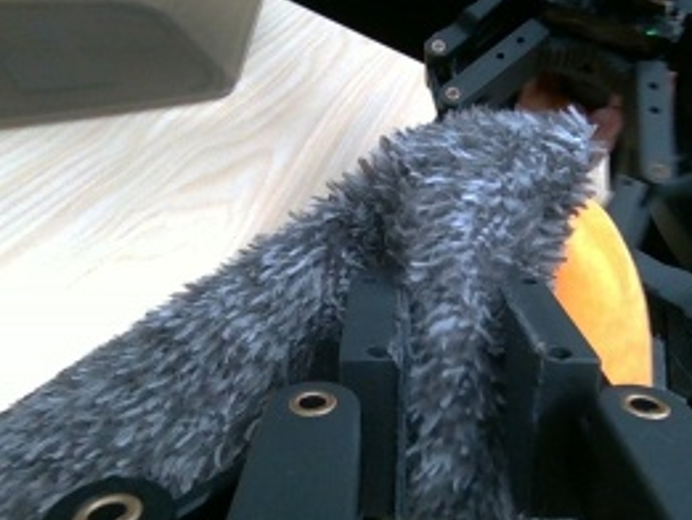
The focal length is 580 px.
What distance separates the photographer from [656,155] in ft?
0.581

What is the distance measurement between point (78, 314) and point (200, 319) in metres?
0.151

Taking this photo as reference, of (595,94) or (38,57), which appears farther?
(38,57)

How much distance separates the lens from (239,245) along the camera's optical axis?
0.285m

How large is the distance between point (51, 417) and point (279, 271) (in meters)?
0.046

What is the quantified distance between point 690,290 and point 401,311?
165.5 cm

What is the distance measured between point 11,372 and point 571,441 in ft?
0.661

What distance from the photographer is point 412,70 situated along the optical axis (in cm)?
48.4

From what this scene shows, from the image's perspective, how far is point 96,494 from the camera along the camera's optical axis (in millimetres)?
61

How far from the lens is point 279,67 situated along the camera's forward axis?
0.422 meters

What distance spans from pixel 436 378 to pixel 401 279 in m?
0.022

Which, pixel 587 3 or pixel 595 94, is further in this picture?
pixel 595 94

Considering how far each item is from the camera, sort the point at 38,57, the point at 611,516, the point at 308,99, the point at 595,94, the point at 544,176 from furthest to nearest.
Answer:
1. the point at 308,99
2. the point at 38,57
3. the point at 595,94
4. the point at 544,176
5. the point at 611,516

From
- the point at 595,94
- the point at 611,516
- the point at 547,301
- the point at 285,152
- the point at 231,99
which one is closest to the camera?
the point at 611,516

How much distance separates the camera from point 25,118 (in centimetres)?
30.0

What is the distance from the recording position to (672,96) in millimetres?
200

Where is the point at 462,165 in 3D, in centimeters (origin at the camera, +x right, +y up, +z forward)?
(2.5, 2.0, 12.4)

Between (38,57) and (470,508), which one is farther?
(38,57)

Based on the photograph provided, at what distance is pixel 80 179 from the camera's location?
0.288 metres

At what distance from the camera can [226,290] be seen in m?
0.113

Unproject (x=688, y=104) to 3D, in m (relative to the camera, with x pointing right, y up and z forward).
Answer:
(0.118, 0.054, 0.190)

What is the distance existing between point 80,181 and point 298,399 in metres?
0.251

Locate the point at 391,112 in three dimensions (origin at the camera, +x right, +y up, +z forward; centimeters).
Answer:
(3.4, 10.8, 42.3)
